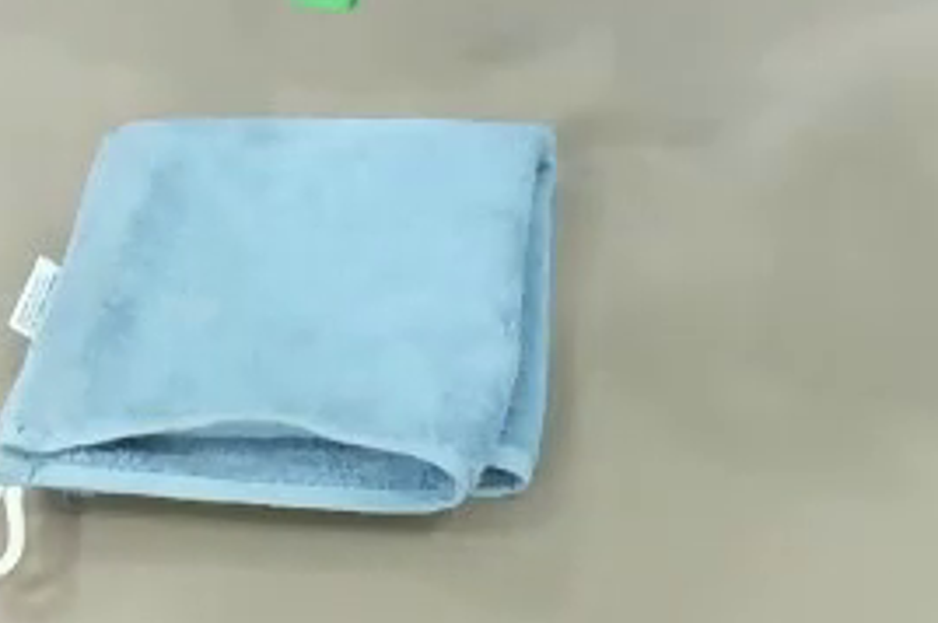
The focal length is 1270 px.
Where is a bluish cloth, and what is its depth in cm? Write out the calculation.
Position in the image: (299, 316)
Endpoints: (53, 303), (546, 322)
Span in the image = √((546 - 53)² + (322 - 303)²) = 493 px
Actual span ≈ 18.7 cm
Depth = focal length · actual span / span in the image = 1270 · 18.7 / 493 = 48.2 cm
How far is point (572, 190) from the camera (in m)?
0.494
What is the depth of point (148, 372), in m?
0.455
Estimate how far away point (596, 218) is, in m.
0.484
